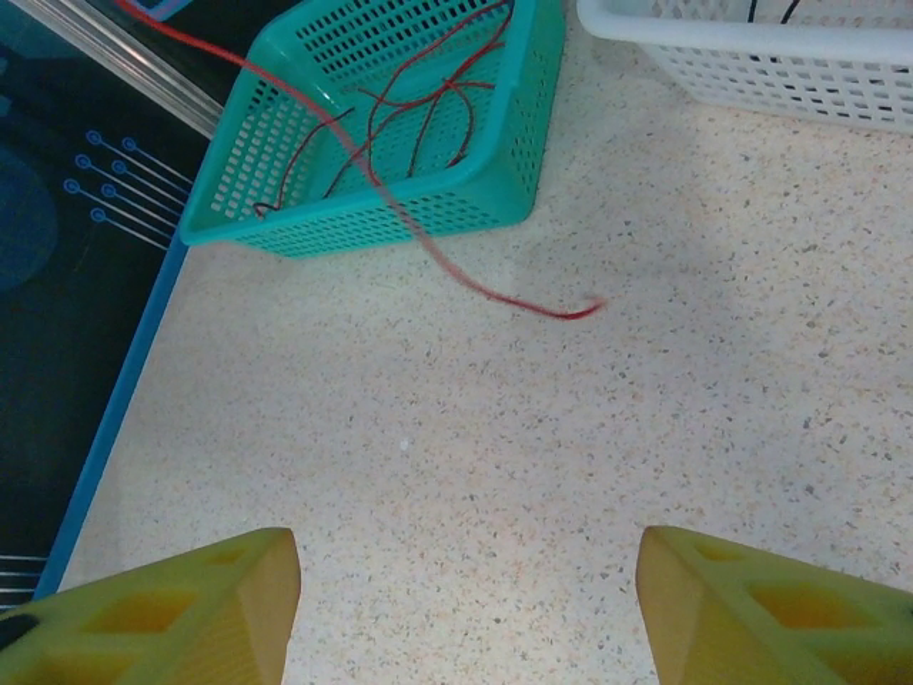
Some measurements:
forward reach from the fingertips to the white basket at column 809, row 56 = 0.19m
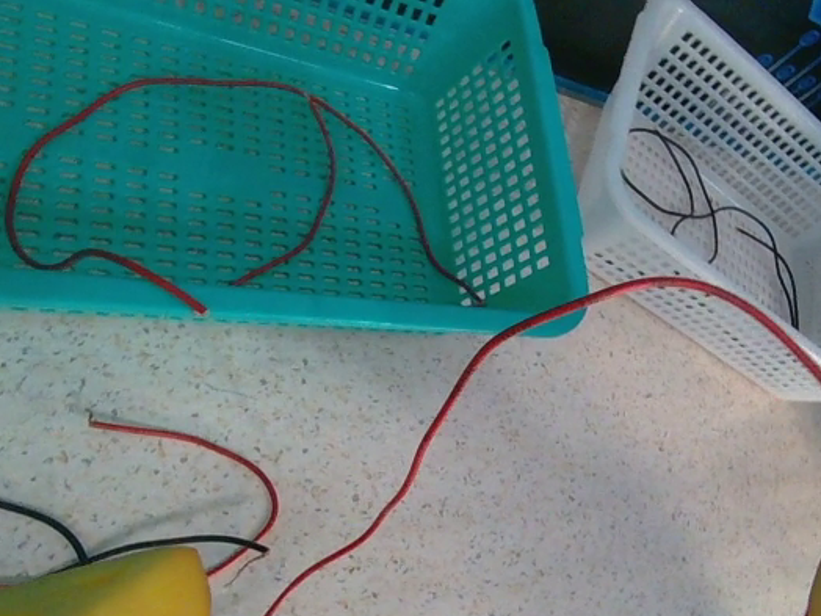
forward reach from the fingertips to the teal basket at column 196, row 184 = 0.29m
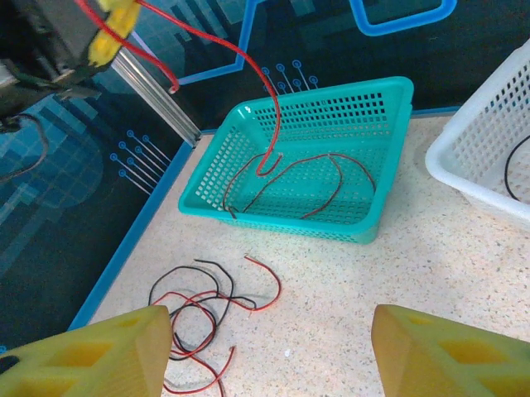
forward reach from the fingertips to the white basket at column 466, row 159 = 0.31m
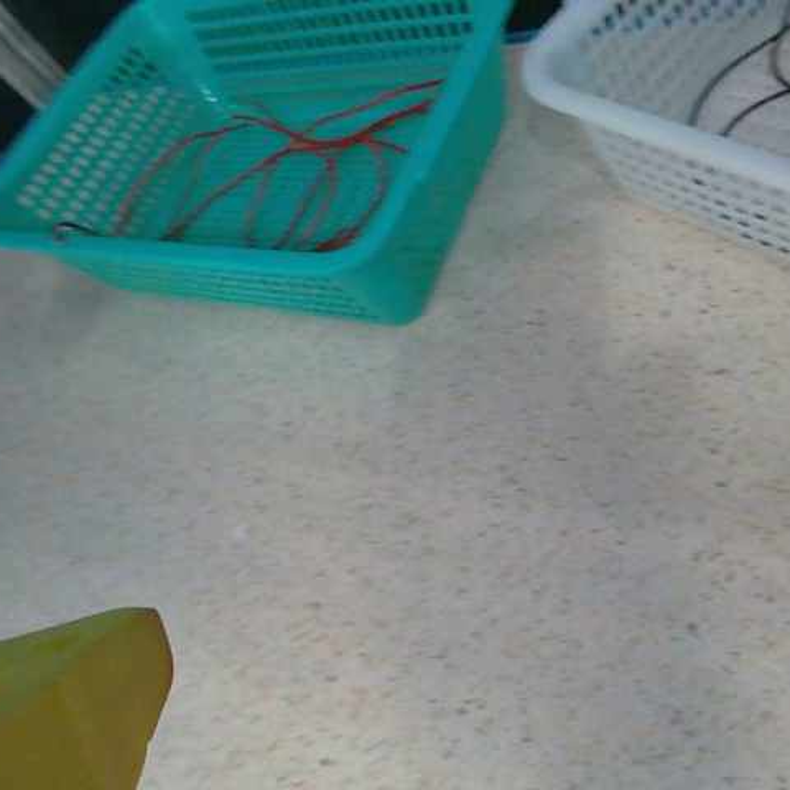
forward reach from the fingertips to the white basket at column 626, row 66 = 0.34m
